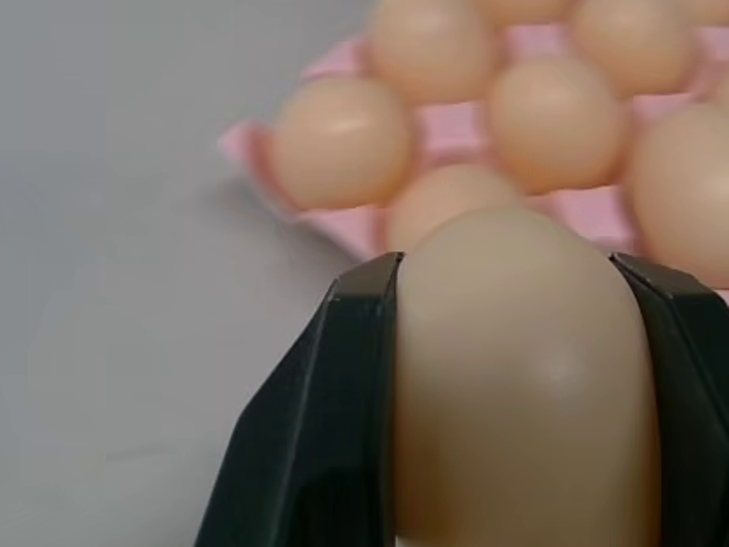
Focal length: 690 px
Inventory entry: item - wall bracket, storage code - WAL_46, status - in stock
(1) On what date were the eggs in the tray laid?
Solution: The photo can't show that.
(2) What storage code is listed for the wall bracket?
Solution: The storage code listed for the wall bracket is WAL_46.
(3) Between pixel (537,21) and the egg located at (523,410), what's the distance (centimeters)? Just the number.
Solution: 17.7
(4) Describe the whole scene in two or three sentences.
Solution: A gripper with dark jaws has an egg between them, close to the camera. Behind it, a pink tray filled with more light brown eggs rests on a plain grey surface. The background is somewhat blurry.
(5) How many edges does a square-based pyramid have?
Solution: Eight edges
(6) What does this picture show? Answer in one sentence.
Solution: It shows an egg between the dark jaws of a gripper, with a pink tray of eggs behind it on a grey surface.
